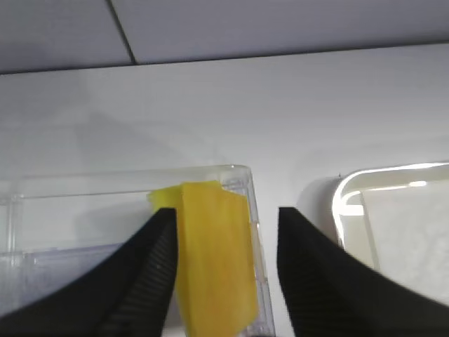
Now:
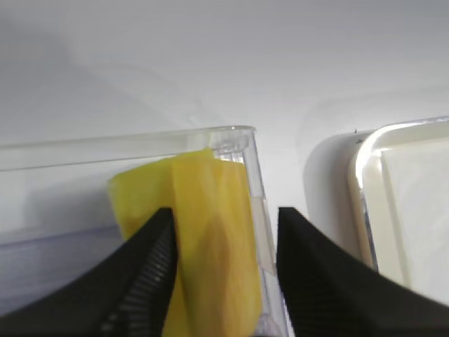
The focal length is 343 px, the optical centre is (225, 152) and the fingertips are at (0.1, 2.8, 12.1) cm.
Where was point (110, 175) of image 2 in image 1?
[145, 201]
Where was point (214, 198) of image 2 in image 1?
[217, 218]
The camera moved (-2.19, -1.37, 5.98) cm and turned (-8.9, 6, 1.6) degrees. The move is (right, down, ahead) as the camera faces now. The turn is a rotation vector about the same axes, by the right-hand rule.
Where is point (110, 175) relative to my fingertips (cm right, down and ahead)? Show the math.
Match in image 1: (145, 201)
Lens distortion: small
Corrected for the turn = (145, 201) rotated by (8.9, -6, -1.6) degrees = (108, 151)
Parallax in y = 151 - 175 = -24 px
Pixels from centre = 151 - 152 = -1 px
Depth = (focal length * move down - pixels from centre * move ahead) / parallax = (343 * (-1.37) - (-1) * 5.98) / (-24) = (-469.91 - (-5.98)) / (-24) = -463.93 / (-24) = 19.3 cm
Right of the camera = (x - centre x) * depth / focal length = (110 - 225) * 19.3 / 343 = -6.5 cm
Down from the camera = (y - centre y) * depth / focal length = (175 - 152) * 19.3 / 343 = 1.3 cm
From the fingertips = (right, down, depth) - fingertips = (-6.5, 1.3, 19.3) - (0.1, 2.8, 12.1) = (-6.6, -1.5, 7.2) cm
Would the fingertips close on that exact spot? no
